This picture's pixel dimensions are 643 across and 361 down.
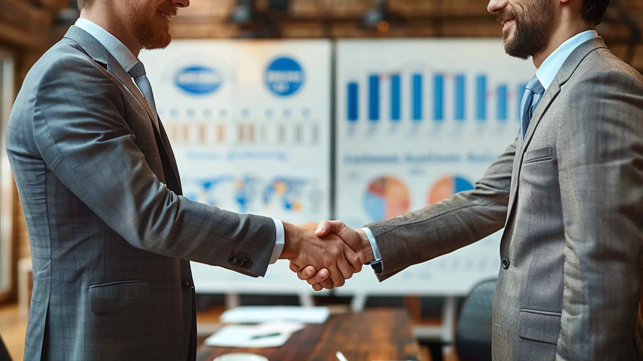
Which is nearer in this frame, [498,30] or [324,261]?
[324,261]

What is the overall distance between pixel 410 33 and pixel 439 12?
0.35m

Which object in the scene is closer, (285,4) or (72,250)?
(72,250)

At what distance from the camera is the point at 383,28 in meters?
5.57

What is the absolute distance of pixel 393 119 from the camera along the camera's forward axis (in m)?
5.11

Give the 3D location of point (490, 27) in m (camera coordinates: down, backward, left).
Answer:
(-1.53, -6.05, -1.70)

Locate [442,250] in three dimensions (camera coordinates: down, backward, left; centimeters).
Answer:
(25, -214, -43)

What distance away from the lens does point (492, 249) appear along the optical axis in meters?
4.94

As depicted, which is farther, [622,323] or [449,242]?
[449,242]

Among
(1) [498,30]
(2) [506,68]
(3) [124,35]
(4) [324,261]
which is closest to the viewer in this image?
(3) [124,35]

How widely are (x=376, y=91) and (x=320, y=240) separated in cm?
319

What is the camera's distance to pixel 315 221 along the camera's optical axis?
514 centimetres

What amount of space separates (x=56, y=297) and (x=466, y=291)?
404cm

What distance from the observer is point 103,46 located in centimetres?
160

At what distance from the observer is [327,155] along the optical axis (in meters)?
5.11

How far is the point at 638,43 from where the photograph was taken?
5898 mm

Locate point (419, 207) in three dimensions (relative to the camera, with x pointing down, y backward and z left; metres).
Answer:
(0.23, -5.04, -0.82)

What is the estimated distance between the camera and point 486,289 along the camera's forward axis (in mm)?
2891

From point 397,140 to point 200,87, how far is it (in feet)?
5.72

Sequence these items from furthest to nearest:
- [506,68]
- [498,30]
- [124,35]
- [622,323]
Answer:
[498,30]
[506,68]
[124,35]
[622,323]

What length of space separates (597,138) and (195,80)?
4.22 m

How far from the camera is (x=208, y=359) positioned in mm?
2080

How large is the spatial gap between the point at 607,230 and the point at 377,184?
3.75 metres
